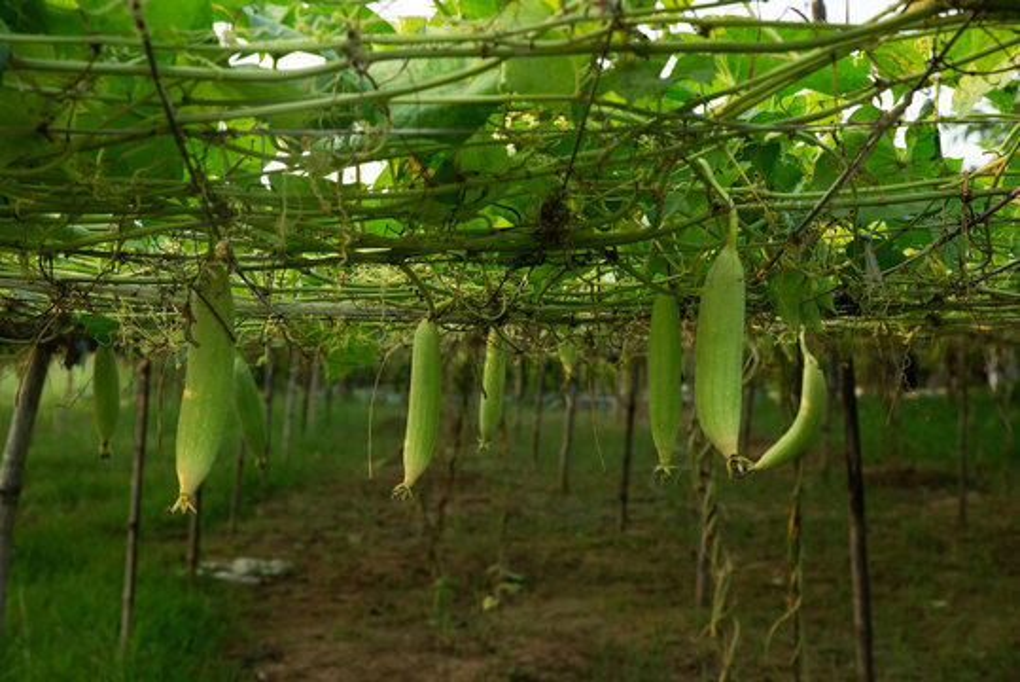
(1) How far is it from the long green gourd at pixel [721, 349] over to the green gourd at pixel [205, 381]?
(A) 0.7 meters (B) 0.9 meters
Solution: A
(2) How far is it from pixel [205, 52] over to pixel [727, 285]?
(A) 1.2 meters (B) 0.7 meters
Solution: B
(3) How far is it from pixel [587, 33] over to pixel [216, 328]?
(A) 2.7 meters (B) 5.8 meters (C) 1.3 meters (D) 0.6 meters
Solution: D
